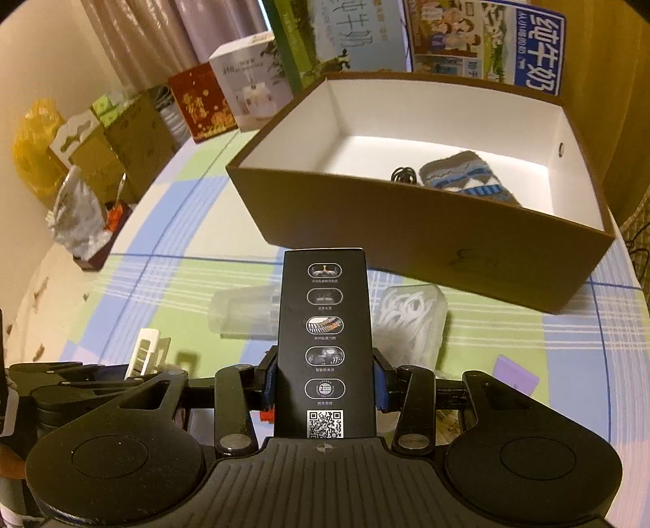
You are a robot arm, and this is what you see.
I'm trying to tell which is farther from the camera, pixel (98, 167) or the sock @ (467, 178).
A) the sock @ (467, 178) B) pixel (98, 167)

B

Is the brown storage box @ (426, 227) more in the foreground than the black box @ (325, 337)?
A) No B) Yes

A

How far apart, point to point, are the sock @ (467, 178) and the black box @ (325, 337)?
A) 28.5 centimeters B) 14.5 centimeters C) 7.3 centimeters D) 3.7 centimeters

A

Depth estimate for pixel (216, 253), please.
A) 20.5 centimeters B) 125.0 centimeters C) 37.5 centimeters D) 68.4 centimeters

C

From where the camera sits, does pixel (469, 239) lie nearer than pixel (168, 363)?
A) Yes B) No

A

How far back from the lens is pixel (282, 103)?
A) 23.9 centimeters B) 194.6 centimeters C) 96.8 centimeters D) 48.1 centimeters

D

